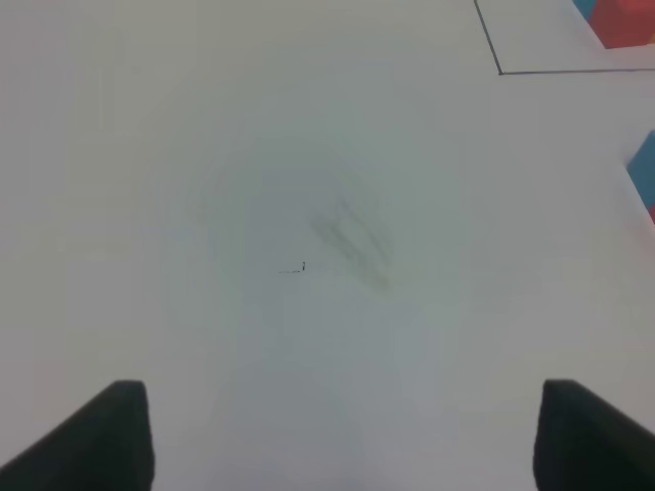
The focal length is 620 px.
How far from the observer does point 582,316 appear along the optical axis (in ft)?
1.266

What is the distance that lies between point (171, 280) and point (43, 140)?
0.162 meters

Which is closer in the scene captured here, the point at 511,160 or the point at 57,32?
the point at 511,160

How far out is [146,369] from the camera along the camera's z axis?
359 millimetres

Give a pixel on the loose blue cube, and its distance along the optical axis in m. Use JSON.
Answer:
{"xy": [645, 168], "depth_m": 0.429}

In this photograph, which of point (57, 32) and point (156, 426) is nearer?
point (156, 426)

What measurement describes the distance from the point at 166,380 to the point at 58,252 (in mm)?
119

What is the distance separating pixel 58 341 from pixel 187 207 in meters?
0.118

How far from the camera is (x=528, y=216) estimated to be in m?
0.429

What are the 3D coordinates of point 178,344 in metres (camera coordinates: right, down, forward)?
(-0.087, 0.060, 0.369)

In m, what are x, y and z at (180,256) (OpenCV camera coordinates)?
(-0.094, 0.009, 0.404)

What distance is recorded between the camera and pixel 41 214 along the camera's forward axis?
0.422 meters

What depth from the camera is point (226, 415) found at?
0.345 m

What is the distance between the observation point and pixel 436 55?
52.2 centimetres

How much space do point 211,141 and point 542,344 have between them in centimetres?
26.8

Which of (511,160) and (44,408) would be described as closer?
(44,408)

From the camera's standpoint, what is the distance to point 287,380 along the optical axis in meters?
0.357

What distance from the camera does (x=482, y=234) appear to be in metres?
0.419
